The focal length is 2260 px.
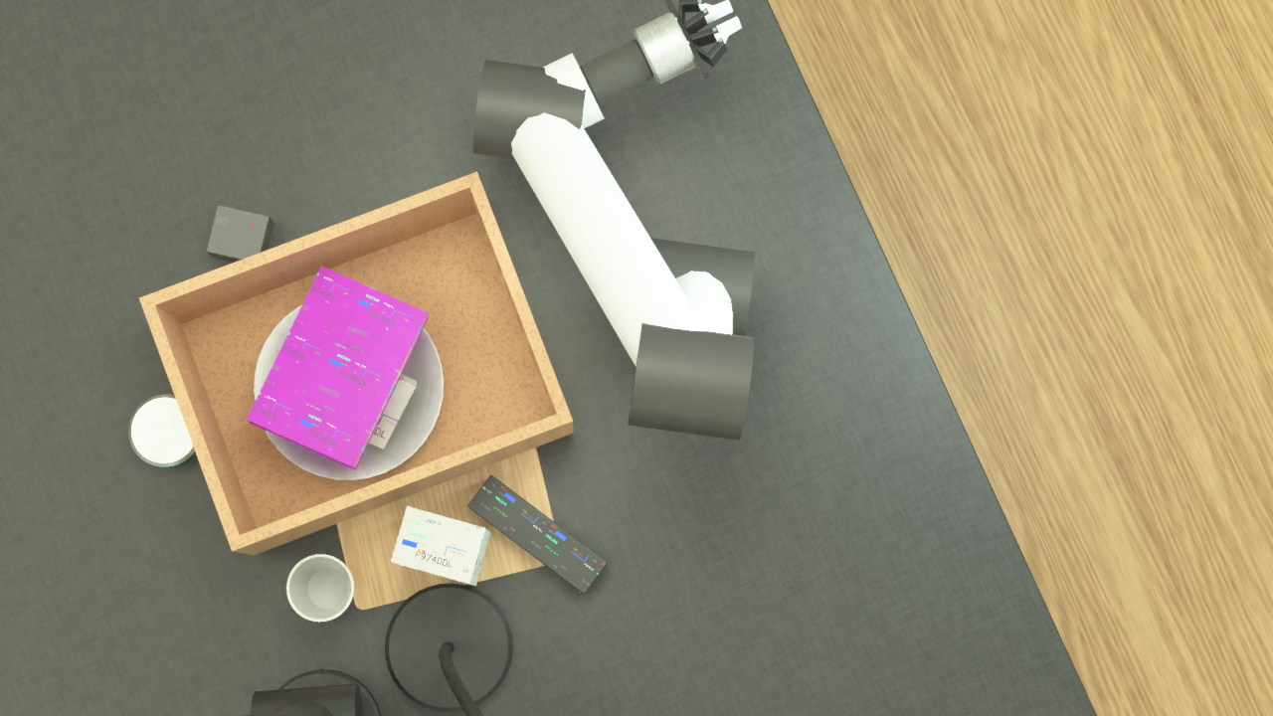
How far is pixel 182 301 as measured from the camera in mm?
2542

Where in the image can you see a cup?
(320, 588)

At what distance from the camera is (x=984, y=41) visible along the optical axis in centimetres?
366.8

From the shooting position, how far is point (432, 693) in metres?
2.61

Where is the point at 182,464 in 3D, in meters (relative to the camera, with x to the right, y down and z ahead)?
(-0.531, 0.125, 2.642)

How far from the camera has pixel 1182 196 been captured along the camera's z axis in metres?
3.65

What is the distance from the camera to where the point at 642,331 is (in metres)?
2.27

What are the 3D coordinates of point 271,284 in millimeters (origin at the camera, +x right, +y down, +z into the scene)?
(-427, -85, 2642)

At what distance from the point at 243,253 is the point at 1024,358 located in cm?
145.9

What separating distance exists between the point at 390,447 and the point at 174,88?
0.51 metres

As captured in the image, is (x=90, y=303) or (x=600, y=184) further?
(x=90, y=303)

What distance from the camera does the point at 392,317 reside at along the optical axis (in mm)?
2564

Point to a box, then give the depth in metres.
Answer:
(441, 546), 2.487 metres

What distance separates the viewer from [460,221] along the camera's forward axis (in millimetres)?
2691

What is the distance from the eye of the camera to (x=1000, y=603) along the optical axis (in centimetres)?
266.0

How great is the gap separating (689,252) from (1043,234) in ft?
4.30

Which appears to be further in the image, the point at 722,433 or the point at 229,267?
the point at 229,267

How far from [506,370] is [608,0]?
0.47 meters

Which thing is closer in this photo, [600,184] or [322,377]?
[600,184]
